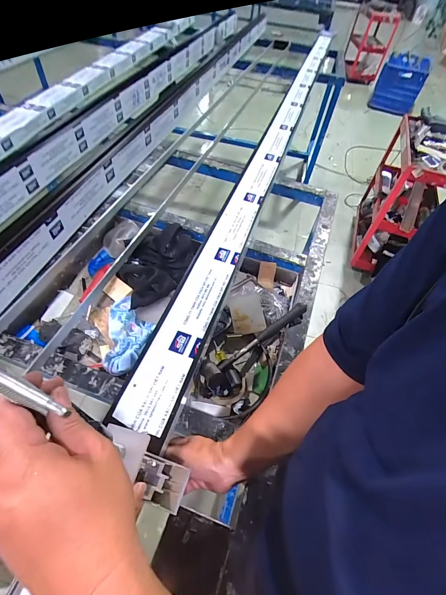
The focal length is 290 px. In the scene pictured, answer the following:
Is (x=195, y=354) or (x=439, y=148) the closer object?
(x=195, y=354)

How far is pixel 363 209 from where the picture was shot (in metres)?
2.134

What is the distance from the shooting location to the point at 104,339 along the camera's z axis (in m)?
0.703

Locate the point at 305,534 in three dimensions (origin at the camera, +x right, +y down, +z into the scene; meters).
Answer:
(0.066, 0.191, 0.237)

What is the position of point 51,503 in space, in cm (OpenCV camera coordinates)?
(-9.9, 11.9, 16.9)

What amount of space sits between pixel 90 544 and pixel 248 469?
30.5 cm

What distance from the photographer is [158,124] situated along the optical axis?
1063mm

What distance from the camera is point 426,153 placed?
1.512 meters

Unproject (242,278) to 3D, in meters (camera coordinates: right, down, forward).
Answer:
(0.055, -0.057, 0.857)

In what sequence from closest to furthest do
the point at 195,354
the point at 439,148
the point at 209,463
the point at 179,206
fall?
the point at 209,463, the point at 195,354, the point at 439,148, the point at 179,206

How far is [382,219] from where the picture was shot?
164.1 centimetres

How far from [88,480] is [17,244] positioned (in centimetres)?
58.8

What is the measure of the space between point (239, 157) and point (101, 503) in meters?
2.889

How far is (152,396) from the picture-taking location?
48.9 centimetres

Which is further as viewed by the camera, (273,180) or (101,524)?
(273,180)

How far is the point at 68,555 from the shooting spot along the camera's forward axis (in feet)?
0.542

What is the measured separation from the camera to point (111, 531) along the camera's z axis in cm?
17.5

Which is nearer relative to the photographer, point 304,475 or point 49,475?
point 49,475

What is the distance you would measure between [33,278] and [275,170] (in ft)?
2.529

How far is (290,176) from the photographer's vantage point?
2.653m

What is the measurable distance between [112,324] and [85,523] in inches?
22.07

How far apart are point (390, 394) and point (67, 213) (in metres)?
0.775

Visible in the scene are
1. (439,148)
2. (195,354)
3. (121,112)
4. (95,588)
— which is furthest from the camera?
(439,148)
